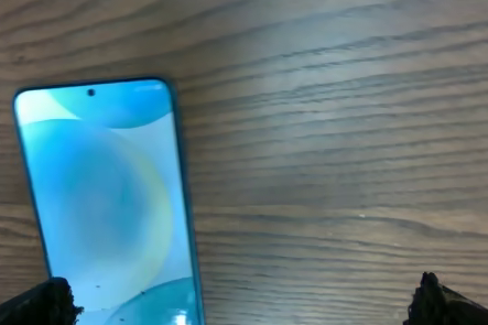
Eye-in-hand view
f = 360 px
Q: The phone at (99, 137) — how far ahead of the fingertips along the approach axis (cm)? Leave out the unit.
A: 8.6
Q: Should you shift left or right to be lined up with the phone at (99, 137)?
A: left
